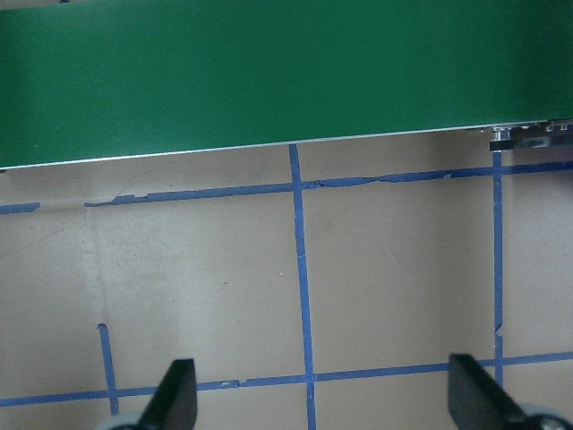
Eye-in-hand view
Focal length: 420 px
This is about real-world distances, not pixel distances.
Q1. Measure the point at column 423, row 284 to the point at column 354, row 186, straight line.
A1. about 0.147 m

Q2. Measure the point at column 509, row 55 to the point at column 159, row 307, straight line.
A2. about 0.467 m

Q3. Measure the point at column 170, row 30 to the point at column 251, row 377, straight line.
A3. about 0.403 m

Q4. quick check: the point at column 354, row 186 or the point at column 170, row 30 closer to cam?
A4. the point at column 170, row 30

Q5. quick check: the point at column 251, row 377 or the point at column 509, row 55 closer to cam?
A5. the point at column 509, row 55

